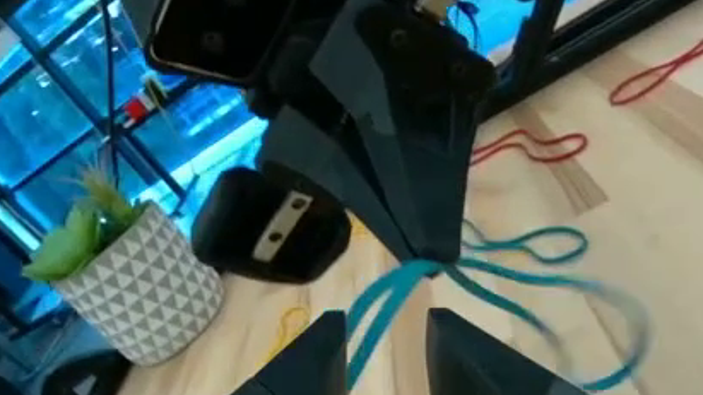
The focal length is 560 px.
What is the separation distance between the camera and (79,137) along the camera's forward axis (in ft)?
13.14

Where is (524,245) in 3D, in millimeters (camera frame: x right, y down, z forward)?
(116, 33, 375)

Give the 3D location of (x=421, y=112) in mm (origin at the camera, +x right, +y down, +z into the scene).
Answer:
(21, -26, 170)

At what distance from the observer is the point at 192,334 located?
21.57 inches

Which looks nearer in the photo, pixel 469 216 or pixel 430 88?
pixel 430 88

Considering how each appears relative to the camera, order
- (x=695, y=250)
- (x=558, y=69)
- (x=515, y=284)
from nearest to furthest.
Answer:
1. (x=695, y=250)
2. (x=515, y=284)
3. (x=558, y=69)

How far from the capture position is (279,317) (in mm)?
489

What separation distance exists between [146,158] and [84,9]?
1061 mm

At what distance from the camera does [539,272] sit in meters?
0.34

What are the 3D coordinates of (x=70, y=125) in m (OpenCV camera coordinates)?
(-2.012, -0.513, 3.963)

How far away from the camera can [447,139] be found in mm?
168

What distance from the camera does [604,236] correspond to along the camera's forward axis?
337 millimetres

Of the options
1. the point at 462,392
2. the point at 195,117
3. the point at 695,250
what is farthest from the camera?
the point at 195,117

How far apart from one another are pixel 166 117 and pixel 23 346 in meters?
1.86

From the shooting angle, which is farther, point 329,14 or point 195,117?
point 195,117

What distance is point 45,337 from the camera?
3739 mm

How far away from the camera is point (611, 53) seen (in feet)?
1.75

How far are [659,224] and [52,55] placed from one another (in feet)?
13.92

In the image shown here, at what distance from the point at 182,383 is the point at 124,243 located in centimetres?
14.3

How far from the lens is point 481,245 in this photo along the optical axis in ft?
1.32

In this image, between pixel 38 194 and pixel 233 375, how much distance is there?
168.77 inches

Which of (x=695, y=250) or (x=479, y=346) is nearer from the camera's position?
(x=479, y=346)

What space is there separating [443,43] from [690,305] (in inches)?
7.46
